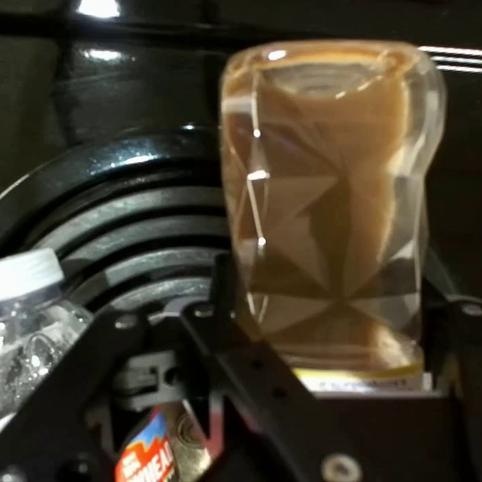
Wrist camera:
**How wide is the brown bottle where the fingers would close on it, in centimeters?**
5.8cm

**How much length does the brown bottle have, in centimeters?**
9.6cm

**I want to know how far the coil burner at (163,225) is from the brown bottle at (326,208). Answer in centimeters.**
7.7cm

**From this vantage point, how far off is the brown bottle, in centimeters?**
14.2cm

